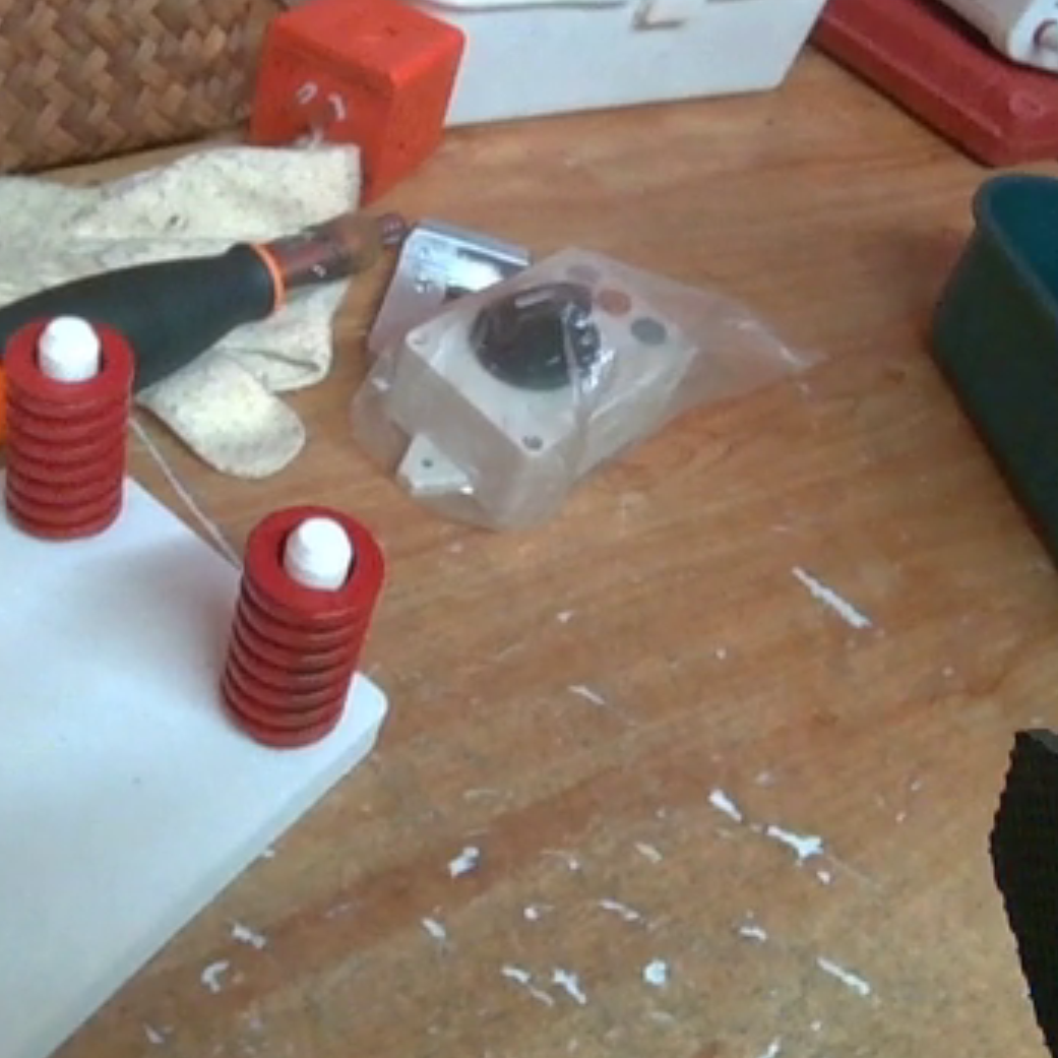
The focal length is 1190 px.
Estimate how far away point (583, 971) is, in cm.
26.5
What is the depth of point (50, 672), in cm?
27.5
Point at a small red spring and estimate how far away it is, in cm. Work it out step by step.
Pixel: (297, 635)
Edge pixels: (237, 615), (363, 639)
Apparent size = sqrt((363 - 237)^2 + (639 - 615)^2) = 128 px
True size: about 2.7 cm
Depth = focal length * true size / apparent size = 1190 * 2.7 / 128 = 25.1 cm
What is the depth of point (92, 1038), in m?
0.233
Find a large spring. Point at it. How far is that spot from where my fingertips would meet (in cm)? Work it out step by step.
Where the fingertips would meet: pixel (425, 792), depth: about 9.5 cm
Large spring: pixel (68, 367), depth: about 27.4 cm
Ahead = object depth - fingertip depth = 27.4 - 9.5 = 17.9 cm
Right of the fingertips: about -8.1 cm
Down from the fingertips: about -3.5 cm
Straight-line distance = sqrt(ahead^2 + right^2 + down^2) = sqrt(17.9^2 + (-8.1)^2 + (-3.5)^2) = 20.0 cm
